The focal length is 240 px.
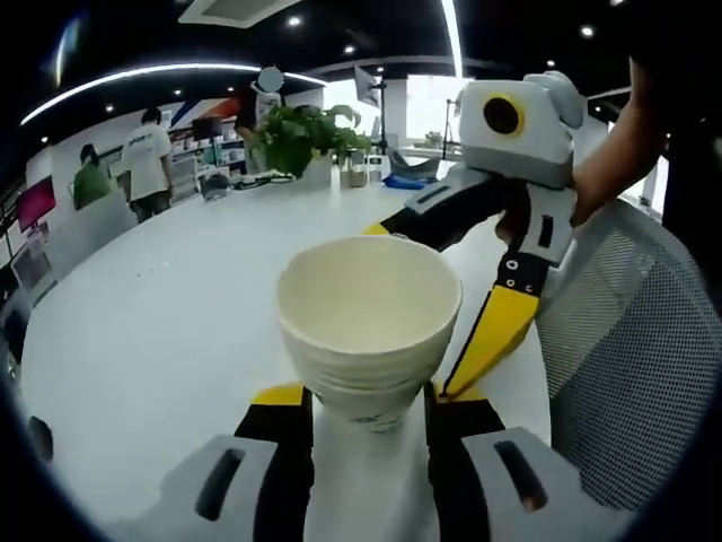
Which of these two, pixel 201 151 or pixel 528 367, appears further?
pixel 201 151

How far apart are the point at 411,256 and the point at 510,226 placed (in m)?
0.12

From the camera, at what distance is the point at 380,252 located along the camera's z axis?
102 millimetres

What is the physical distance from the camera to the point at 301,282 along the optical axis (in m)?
0.09

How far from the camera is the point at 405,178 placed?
0.71 m

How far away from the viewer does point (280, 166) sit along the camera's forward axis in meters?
0.68

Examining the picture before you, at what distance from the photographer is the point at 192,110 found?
10.528 feet

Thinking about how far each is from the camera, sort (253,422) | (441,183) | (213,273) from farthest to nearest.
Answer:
(213,273)
(441,183)
(253,422)

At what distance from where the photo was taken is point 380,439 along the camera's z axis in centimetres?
13.2

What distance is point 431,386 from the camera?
3.65 inches

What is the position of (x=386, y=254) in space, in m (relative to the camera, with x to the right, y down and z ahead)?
(0.008, -0.007, 0.101)

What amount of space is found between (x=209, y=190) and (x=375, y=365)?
0.94 metres

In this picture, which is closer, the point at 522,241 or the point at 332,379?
the point at 332,379

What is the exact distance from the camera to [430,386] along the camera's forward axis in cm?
9.3

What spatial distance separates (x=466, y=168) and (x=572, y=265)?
0.11 metres

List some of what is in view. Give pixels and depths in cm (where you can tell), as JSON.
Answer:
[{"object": "grey mesh chair", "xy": [632, 361]}, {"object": "potted plant", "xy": [305, 130], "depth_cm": 58.4}, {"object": "white table", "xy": [158, 305]}]

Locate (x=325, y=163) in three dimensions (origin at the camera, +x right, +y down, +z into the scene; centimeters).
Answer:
(-13.5, -35.0, 71.9)

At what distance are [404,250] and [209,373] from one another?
0.658ft
